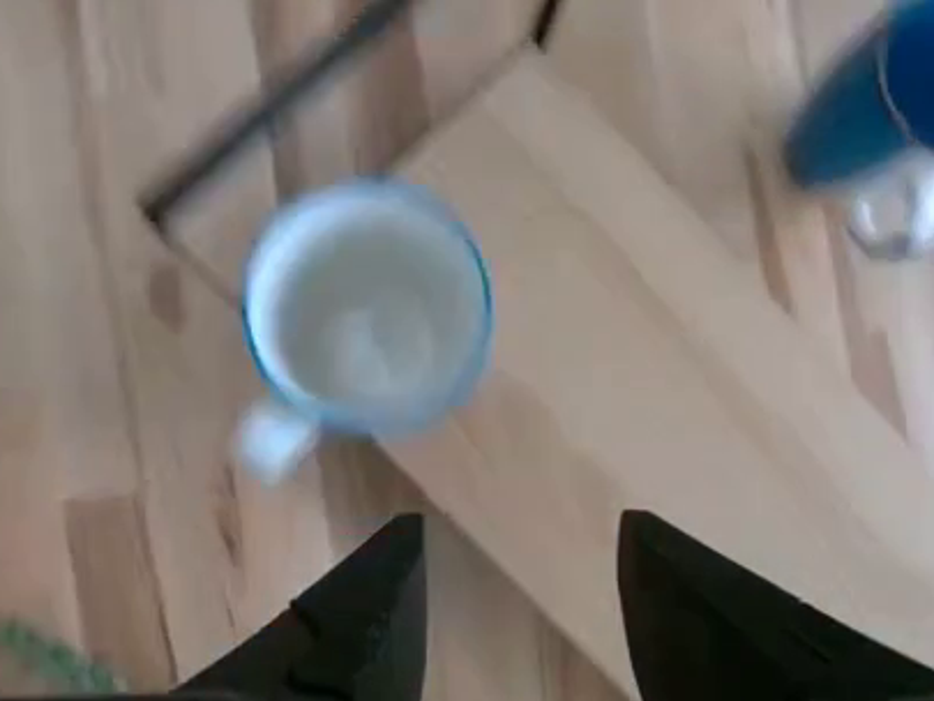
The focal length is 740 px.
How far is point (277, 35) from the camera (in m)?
0.41
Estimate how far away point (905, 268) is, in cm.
44.5
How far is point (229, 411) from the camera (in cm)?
39.4
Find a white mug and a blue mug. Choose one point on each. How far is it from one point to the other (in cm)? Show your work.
White mug: at (365, 303), depth ≈ 26.3 cm
Blue mug: at (930, 100), depth ≈ 37.1 cm
Gap in the image plane ≈ 29.6 cm
Depth gap = 37.1 - 26.3 = 10.8 cm
Distance = sqrt(gap in the image plane^2 + depth gap^2) = sqrt(29.6^2 + 10.8^2) = 31.5 cm
